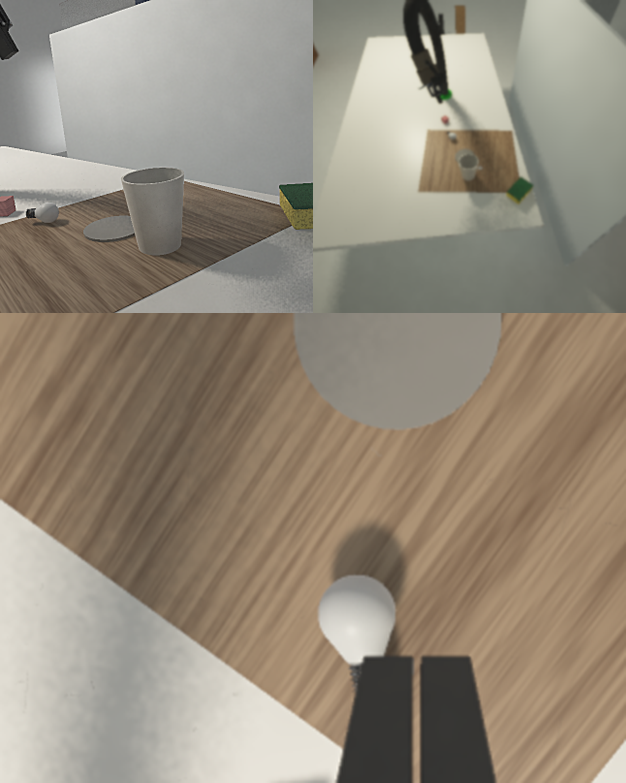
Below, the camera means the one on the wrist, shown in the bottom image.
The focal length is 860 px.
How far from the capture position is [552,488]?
376 millimetres

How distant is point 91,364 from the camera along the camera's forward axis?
42.7 cm

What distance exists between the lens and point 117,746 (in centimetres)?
44.5

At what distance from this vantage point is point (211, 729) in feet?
1.41

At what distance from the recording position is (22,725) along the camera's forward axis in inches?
18.00

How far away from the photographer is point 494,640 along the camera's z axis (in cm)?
38.9

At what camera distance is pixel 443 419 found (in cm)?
38.6

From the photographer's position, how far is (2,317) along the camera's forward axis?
0.44 meters

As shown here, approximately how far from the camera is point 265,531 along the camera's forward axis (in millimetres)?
413
